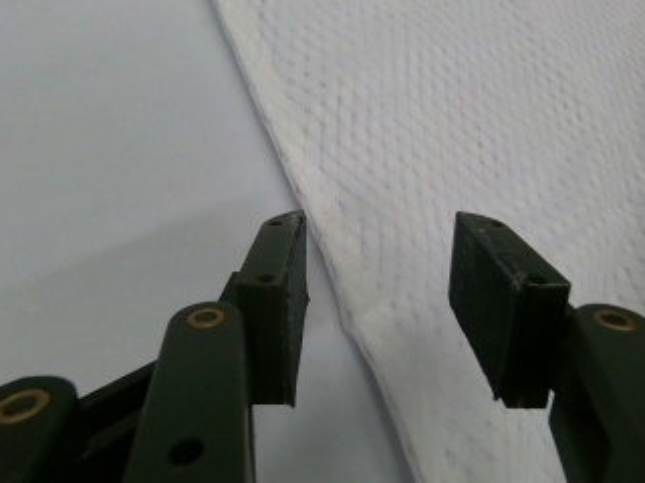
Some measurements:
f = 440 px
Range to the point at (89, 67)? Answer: 15.1 centimeters
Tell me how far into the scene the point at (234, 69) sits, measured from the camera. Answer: 16.6 centimeters
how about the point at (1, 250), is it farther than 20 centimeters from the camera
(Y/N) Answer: N
